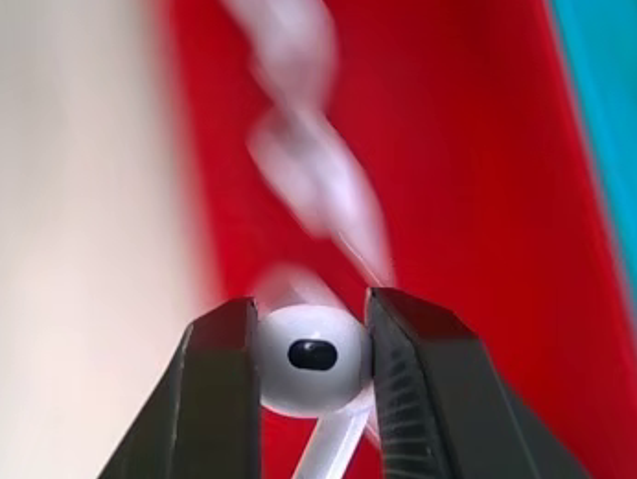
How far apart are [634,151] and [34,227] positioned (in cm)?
14.5

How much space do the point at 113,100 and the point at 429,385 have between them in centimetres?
12.9

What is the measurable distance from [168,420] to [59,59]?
0.132 meters

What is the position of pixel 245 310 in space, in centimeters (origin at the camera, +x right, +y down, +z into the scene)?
(-1.0, 0.9, 9.5)

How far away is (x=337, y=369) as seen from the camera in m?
0.098

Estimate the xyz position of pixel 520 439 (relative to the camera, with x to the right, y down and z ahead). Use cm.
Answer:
(1.8, 1.8, 6.7)

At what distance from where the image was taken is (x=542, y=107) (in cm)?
17.5

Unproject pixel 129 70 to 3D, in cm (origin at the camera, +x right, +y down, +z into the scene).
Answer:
(-4.7, -4.1, 17.7)

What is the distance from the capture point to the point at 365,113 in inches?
6.97

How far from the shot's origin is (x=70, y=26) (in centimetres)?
17.7

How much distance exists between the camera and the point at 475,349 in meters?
0.078

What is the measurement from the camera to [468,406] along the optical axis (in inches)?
2.75

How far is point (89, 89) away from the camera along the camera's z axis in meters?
0.175

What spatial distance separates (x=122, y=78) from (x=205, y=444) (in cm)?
13.0

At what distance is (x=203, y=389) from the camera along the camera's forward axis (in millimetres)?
73

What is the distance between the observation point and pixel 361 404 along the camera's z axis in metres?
0.102

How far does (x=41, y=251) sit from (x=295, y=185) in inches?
2.45
